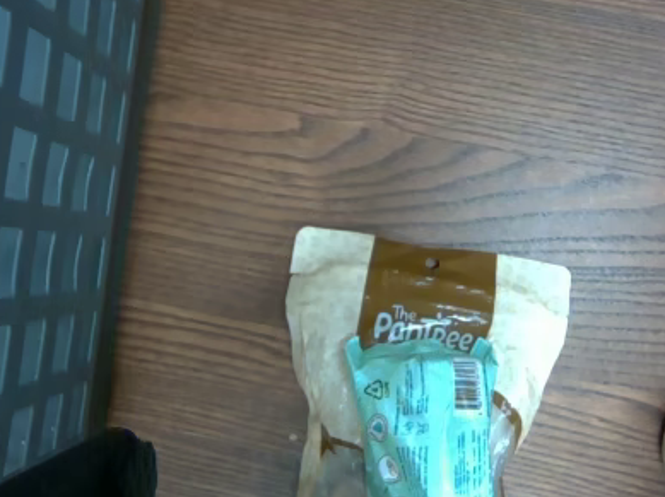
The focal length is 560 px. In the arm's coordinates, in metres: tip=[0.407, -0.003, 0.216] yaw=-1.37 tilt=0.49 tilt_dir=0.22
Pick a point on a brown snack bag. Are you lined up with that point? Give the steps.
Brown snack bag: at (387, 291)
Going straight down, the gripper lands at: (414, 348)
Gap right in the picture ≈ -0.015 m
Gap up in the picture ≈ 0.028 m
Picture right, in the arm's axes = (cos(yaw), sin(yaw)) = (cos(-1.37), sin(-1.37)) = (0.199, -0.980)
Picture up, in the arm's axes = (-sin(yaw), cos(yaw)) = (0.980, 0.199)
Move = gap right · picture right + gap up · picture up = -0.015 · (0.199, -0.980) + 0.028 · (0.980, 0.199) = (0.024, 0.020) m
Target = tip + move = (0.407, -0.003) + (0.024, 0.020) = (0.431, 0.017) m
Distance to move = √(0.024² + 0.020²) = 0.031 m
Lined up (within 0.02 m)? 0.031 ≥ 0.02, so no
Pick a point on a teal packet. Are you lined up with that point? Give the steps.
Teal packet: at (424, 385)
Going straight down, the gripper lands at: (414, 348)
Gap right in the picture ≈ 0.005 m
Gap up in the picture ≈ -0.016 m
Picture right, in the arm's axes = (cos(yaw), sin(yaw)) = (cos(-1.37), sin(-1.37)) = (0.199, -0.980)
Picture up, in the arm's axes = (-sin(yaw), cos(yaw)) = (0.980, 0.199)
Move = gap right · picture right + gap up · picture up = 0.005 · (0.199, -0.980) + (-0.016) · (0.980, 0.199) = (-0.015, -0.008) m
Target = tip + move = (0.407, -0.003) + (-0.015, -0.008) = (0.392, -0.011) m
Distance to move = √((-0.015)² + (-0.008)²) = 0.017 m
Lined up (within 0.02 m)? 0.017 < 0.02, so yes
